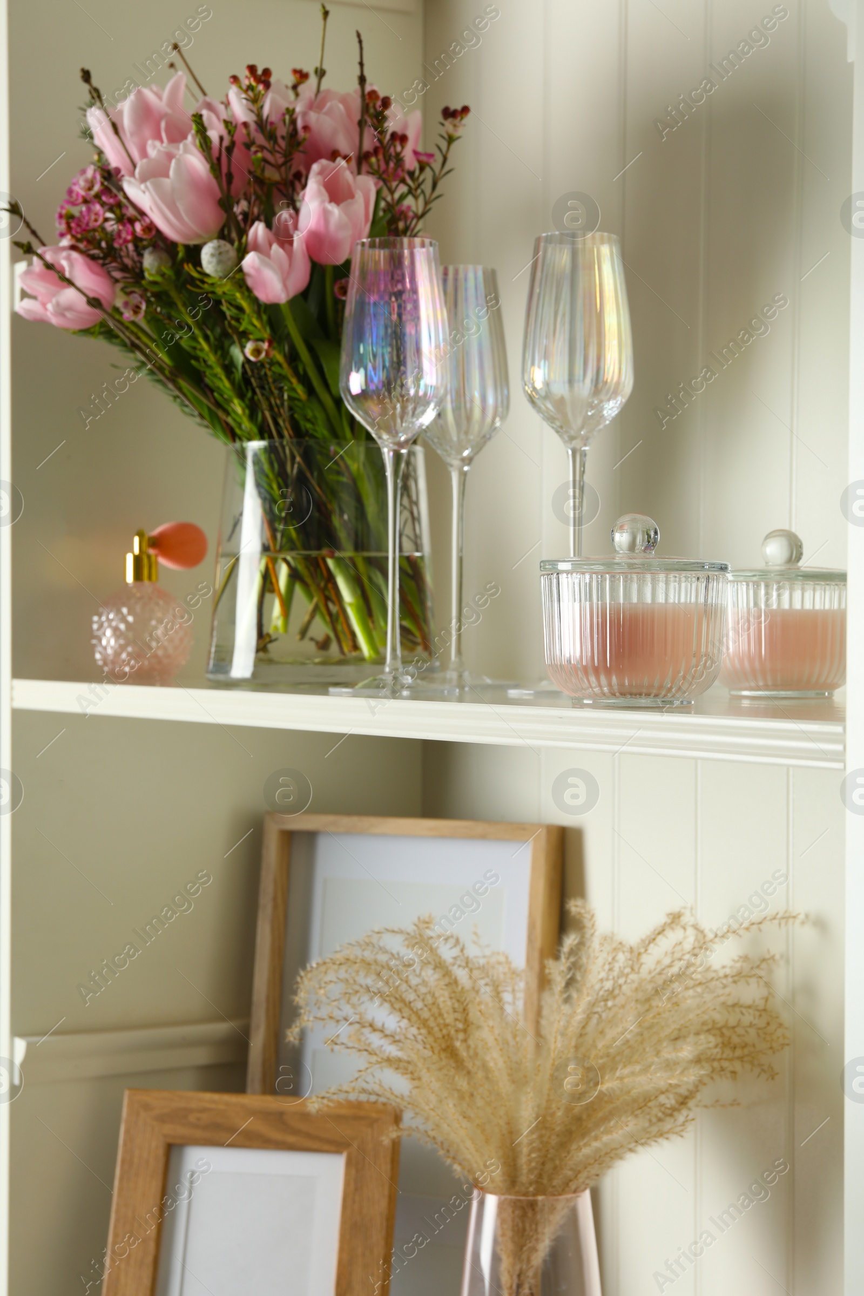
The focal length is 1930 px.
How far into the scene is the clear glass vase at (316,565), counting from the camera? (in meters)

1.150 meters

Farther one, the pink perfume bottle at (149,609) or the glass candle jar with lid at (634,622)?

The pink perfume bottle

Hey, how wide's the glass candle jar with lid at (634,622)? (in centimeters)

9.1 centimeters

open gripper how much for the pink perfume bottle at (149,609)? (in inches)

2.1 inches

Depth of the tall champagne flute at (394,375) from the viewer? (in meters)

1.031 meters

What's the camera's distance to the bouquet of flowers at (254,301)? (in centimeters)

109.6 centimeters

